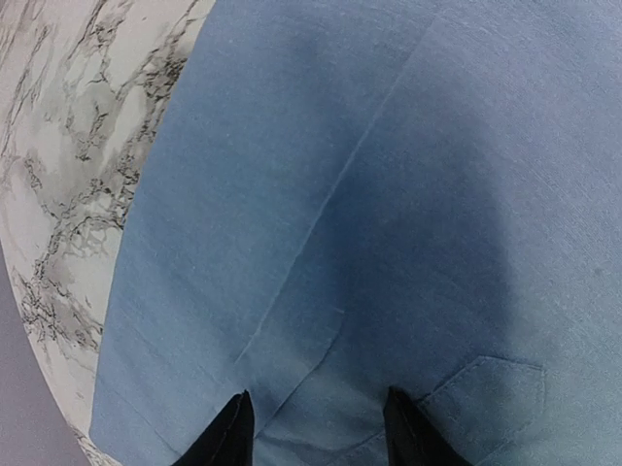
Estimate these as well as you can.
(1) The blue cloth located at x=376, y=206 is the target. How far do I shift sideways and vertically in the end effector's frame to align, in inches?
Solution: right by 0.6 inches, up by 2.4 inches
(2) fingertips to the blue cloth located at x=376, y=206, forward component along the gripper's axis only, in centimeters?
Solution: 1.7 centimeters
